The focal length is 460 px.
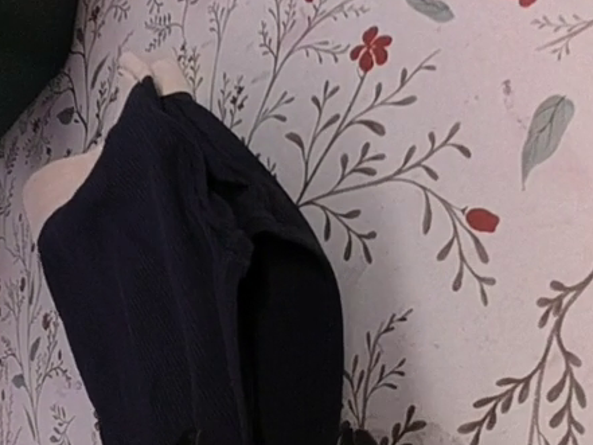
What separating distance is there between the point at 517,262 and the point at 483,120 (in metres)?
0.046

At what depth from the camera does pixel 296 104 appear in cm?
18.1

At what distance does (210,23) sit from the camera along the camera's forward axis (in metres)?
0.225

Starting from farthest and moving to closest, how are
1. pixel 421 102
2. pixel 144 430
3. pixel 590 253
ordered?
pixel 144 430 > pixel 421 102 > pixel 590 253

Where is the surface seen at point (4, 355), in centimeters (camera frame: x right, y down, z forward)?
(-23.1, 10.7, 30.4)

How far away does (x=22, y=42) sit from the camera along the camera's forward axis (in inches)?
11.55

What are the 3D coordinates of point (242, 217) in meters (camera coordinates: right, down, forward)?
(-0.018, -0.002, 0.156)

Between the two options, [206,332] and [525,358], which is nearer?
[525,358]

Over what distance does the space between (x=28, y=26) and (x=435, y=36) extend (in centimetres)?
30.7

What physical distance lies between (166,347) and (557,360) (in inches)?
5.46

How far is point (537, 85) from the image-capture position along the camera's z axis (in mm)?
127

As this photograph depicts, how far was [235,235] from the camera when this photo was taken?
14.6 cm

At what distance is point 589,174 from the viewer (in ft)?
0.376

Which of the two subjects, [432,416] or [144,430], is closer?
[432,416]

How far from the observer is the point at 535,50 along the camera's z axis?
129mm

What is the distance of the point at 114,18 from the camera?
29.5cm

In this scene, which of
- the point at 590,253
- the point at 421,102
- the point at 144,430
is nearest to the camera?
the point at 590,253

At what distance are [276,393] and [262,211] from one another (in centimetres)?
6.1

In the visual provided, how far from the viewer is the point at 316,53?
18.0 cm

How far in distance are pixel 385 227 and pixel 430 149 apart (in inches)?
1.17

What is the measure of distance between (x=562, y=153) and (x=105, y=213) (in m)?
0.178

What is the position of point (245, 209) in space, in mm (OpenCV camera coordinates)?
(-18, -5, 158)
